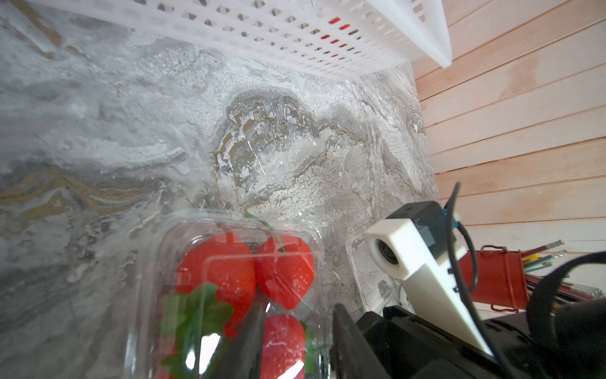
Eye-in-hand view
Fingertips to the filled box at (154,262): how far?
7.6 centimetres in a straight line.

